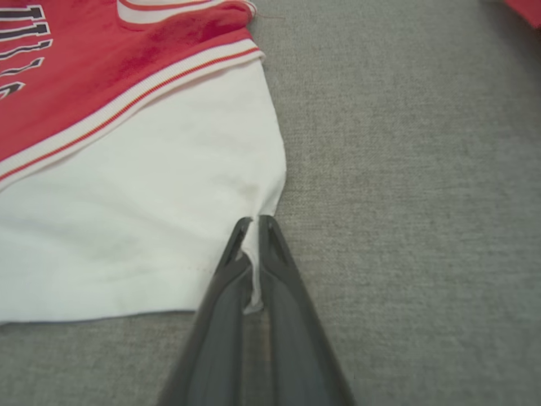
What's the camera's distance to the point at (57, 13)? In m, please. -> about 0.204 metres
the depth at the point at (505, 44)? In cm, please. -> about 14.7 centimetres
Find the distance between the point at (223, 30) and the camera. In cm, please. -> about 15.4 centimetres
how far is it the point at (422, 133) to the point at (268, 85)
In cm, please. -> about 7.4 centimetres
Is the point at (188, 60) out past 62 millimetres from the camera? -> yes
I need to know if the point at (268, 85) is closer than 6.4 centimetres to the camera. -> no
